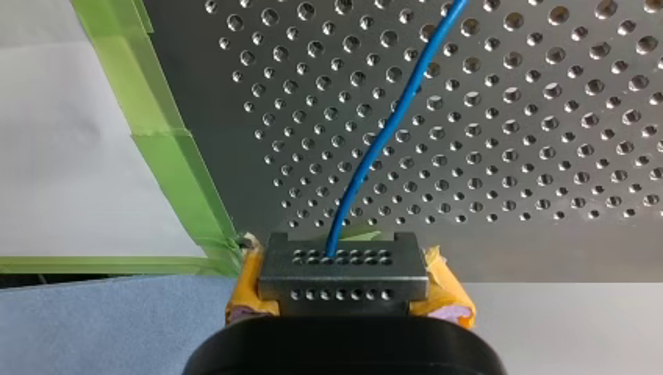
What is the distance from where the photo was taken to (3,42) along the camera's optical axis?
0.294 meters

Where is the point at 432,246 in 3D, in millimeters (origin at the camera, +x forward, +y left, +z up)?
(347, -73, -34)

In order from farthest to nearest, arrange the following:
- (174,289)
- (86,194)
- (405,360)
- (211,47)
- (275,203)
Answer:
(174,289) > (86,194) > (275,203) > (211,47) > (405,360)

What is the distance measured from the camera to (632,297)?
1.159 ft

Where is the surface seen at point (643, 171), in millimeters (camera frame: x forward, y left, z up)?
(273, -179, 17)

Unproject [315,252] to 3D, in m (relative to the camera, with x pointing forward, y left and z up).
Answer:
(0.108, 0.004, -0.012)

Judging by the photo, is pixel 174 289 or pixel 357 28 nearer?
pixel 357 28

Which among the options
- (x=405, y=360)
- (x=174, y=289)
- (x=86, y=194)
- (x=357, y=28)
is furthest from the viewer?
(x=174, y=289)

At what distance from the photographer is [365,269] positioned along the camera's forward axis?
0.332 feet

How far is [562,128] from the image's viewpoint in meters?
0.265

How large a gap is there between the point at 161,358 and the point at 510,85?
1.389 feet

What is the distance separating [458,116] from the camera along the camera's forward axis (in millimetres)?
274

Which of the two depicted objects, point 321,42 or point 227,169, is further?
point 227,169

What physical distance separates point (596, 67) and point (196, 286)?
362 millimetres

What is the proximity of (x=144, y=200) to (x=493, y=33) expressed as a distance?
277mm

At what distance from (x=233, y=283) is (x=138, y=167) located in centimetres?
14.0

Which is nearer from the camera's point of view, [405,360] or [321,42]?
[405,360]

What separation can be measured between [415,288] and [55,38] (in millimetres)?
285

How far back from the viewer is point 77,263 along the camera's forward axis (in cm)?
45.5

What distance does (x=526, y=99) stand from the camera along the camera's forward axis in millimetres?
257

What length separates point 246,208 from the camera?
13.98 inches

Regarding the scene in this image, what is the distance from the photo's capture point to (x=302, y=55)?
0.861 feet

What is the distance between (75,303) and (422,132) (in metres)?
0.387
